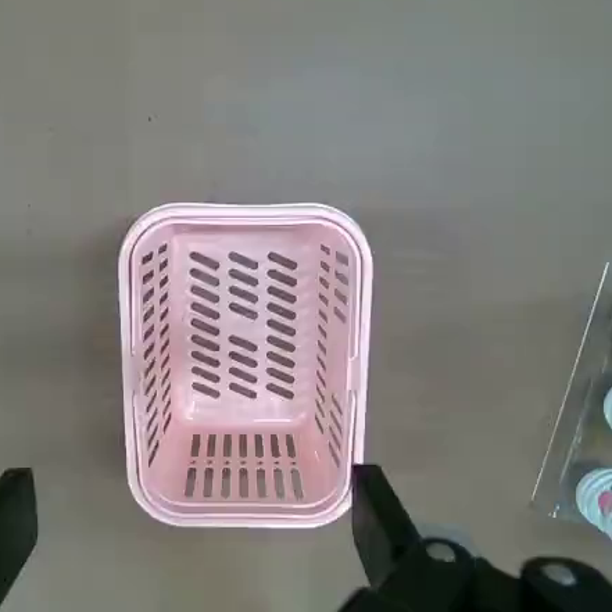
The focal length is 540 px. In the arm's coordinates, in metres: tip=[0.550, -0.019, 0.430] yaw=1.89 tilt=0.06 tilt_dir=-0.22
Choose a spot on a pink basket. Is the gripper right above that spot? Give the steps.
Pink basket: pixel (246, 300)
Where the gripper would land: (233, 267)
Error right in the picture ≈ 0.014 m
Error up in the picture ≈ -0.036 m
Picture right, in the arm's axes = (cos(yaw), sin(yaw)) = (cos(1.89), sin(1.89)) = (-0.314, 0.949)
Picture up, in the arm's axes = (-sin(yaw), cos(yaw)) = (-0.949, -0.314)
Move = error right × picture right + error up × picture up = 0.014 × (-0.314, 0.949) + (-0.036) × (-0.949, -0.314) = (0.030, 0.025) m
New position = tip + move = (0.550, -0.019) + (0.030, 0.025) = (0.580, 0.006) m
Distance to move = √(0.030² + 0.025²) = 0.039 m
Lined up (within 0.02 m)? 0.039 ≥ 0.02, so no
